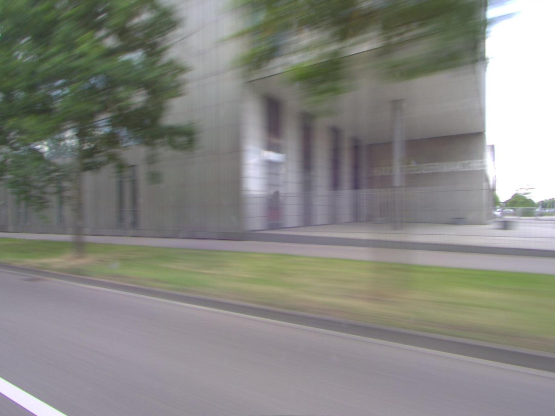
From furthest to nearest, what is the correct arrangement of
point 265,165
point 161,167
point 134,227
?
point 134,227
point 161,167
point 265,165

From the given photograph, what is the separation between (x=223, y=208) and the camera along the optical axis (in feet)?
54.9

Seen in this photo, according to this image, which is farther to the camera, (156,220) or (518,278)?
(156,220)

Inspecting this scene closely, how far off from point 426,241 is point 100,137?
12.8 metres

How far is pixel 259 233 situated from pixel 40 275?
841cm

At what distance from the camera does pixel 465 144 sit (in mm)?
26850

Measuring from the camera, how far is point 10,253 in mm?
12464

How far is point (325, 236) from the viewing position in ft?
45.1

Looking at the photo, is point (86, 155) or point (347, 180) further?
point (347, 180)

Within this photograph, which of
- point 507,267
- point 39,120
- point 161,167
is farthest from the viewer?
point 161,167

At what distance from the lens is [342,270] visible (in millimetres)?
8422

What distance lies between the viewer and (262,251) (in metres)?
12.1

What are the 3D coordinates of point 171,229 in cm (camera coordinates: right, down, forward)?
(-584, 113, 1883)

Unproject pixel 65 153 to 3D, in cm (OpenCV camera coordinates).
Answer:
(-1553, -386, 2543)

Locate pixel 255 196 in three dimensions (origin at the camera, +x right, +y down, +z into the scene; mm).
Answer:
(-1059, -516, 16468)

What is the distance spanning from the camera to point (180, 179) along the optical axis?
1839cm

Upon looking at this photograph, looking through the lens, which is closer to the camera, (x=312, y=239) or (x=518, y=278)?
(x=518, y=278)

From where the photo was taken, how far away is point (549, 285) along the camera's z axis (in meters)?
6.45

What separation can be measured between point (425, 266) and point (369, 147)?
79.0ft

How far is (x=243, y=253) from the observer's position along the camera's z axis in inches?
448

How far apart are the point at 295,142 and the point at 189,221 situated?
24.2 ft

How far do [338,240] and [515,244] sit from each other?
6166mm

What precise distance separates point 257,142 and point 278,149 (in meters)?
2.26
